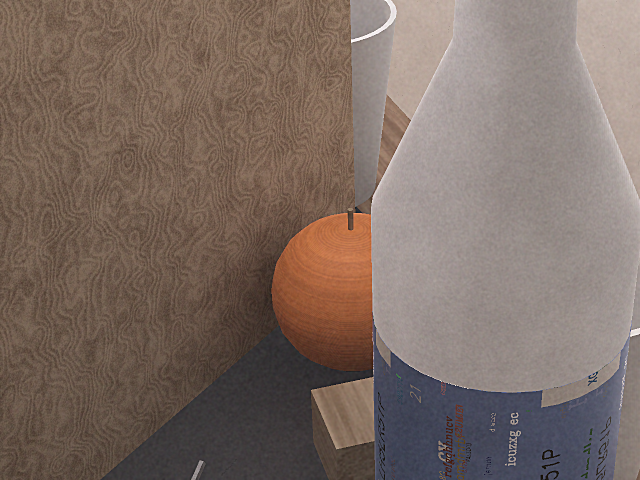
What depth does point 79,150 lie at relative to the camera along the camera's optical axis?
1.570ft

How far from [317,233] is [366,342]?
5.4 cm

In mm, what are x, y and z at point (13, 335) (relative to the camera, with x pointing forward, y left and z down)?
(478, 112, 35)

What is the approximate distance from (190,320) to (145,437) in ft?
0.178

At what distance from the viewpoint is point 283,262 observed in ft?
1.916

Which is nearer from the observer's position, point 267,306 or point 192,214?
point 192,214

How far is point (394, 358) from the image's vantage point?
1.225 feet

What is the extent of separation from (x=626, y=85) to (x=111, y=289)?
0.634m

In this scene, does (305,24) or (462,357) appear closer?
(462,357)

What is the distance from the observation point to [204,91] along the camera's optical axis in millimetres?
531

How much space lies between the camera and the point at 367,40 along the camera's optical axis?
0.659 metres

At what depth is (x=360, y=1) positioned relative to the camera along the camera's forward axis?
71.4 cm

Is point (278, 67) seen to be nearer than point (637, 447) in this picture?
No

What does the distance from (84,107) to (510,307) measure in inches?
7.89

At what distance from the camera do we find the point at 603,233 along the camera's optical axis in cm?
34.2

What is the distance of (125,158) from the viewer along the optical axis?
50.2cm

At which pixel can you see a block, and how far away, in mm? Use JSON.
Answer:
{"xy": [345, 429], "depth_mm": 527}

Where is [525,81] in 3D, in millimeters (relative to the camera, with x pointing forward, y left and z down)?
(328, -52, -40)
